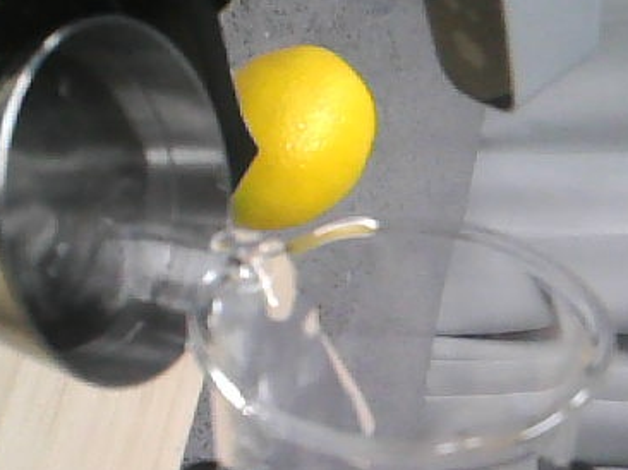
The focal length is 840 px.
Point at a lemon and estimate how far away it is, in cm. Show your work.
Location: (307, 105)
Opposite edges: (302, 221), (307, 44)
Apparent size = sqrt((307 - 302)**2 + (221 - 44)**2) = 177 px
Physical size ~ 7.1 cm
Distance from the camera = focal length * physical size / apparent size = 840 * 7.1 / 177 = 33.7 cm
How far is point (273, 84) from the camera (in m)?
0.319
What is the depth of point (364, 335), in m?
0.174
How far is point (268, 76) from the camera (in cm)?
32.2
